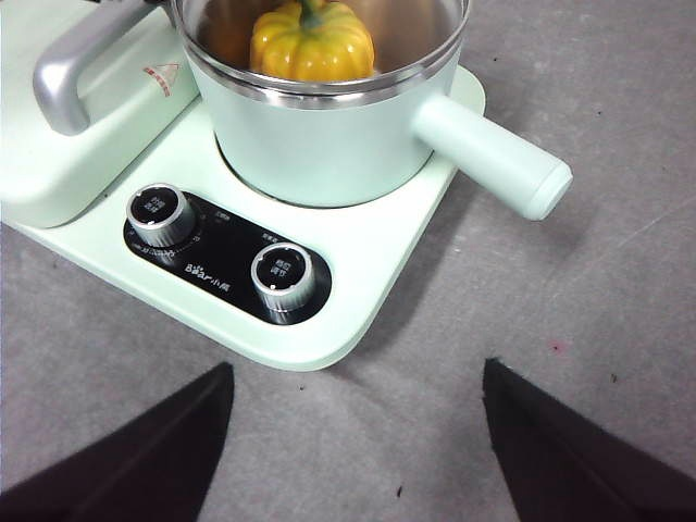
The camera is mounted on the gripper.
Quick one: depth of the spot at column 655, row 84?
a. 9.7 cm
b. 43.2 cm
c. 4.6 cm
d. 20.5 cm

b.

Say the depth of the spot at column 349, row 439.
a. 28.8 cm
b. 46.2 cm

a.

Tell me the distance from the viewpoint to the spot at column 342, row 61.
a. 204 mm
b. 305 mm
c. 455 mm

b.

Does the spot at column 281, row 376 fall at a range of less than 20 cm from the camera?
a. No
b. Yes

a.

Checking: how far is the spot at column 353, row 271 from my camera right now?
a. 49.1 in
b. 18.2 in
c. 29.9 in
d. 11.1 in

d.

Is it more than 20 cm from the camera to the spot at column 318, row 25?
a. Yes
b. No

a.

